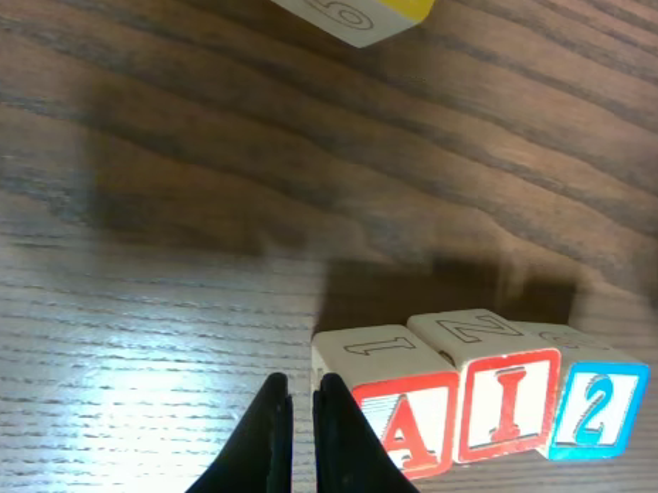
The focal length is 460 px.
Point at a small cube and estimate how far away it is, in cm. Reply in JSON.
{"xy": [363, 12], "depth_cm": 9.5}
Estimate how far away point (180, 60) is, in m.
0.108
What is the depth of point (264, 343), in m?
0.129
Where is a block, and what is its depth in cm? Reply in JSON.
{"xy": [505, 360], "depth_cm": 11.5}
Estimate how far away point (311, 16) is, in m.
0.109
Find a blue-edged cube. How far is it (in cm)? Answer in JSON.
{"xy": [603, 381], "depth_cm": 12.6}
